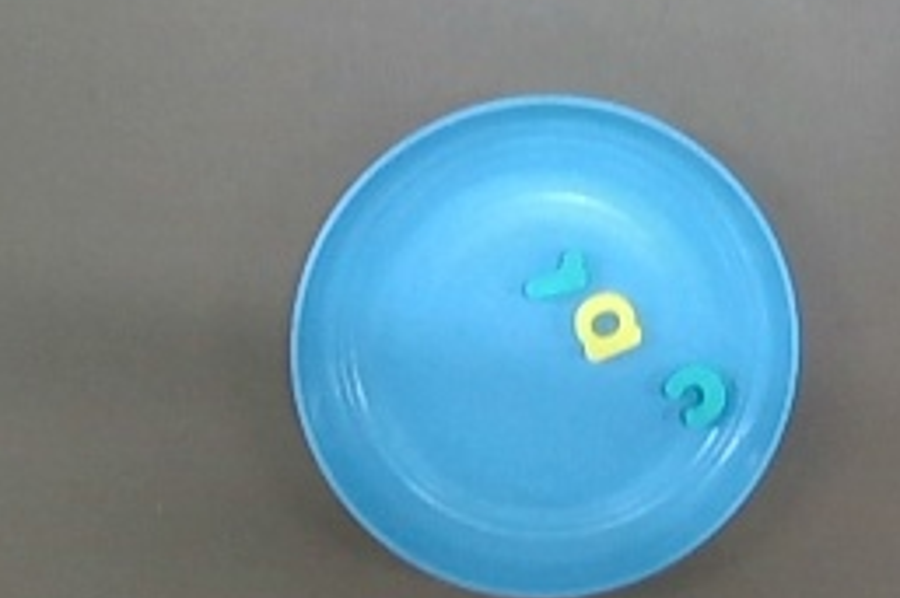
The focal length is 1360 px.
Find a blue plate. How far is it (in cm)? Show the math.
Pixel: (544, 323)
Endpoints: (292, 347), (796, 347)
Size in pixels = 796 − 292 = 504 px
Actual size ≈ 19.8 cm
Distance = focal length × actual size / size in pixels = 1360 × 19.8 / 504 = 53.4 cm
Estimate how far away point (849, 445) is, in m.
0.567
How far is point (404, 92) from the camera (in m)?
0.550
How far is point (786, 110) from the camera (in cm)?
56.3
